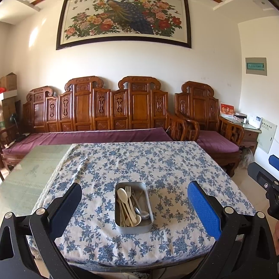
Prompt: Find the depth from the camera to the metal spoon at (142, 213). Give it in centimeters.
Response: Approx. 41.2 centimeters

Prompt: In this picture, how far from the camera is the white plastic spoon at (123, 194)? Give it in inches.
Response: Approx. 18.6 inches

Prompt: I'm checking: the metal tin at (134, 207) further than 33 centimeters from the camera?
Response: Yes

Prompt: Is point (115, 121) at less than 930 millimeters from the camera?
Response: No

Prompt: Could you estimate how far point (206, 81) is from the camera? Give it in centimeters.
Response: Approx. 159.0 centimeters

